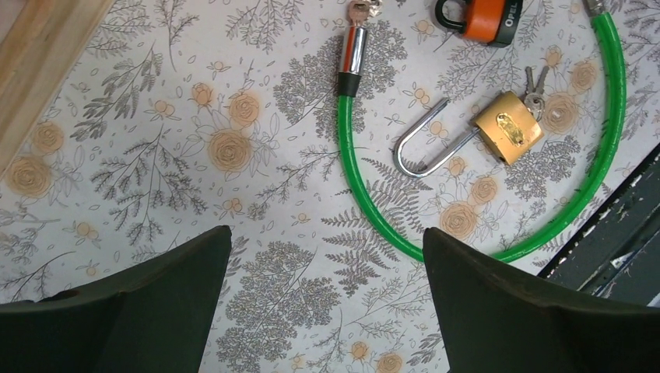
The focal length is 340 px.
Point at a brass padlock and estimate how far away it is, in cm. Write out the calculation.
Position in the image: (512, 132)
Opposite edges: (489, 106), (527, 149)
Size in pixels = √((527 - 489)² + (149 - 106)²) = 57 px
Real size ≈ 5.7 cm
Distance = focal length × real size / size in pixels = 340 × 5.7 / 57 = 34.0 cm
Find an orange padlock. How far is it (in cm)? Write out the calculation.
Position in the image: (489, 26)
Opposite edges: (440, 23), (517, 23)
Size in pixels = 517 - 440 = 77 px
Real size ≈ 6.6 cm
Distance = focal length × real size / size in pixels = 340 × 6.6 / 77 = 29.1 cm
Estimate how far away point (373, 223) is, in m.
0.328
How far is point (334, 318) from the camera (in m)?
0.351
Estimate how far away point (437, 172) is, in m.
0.333
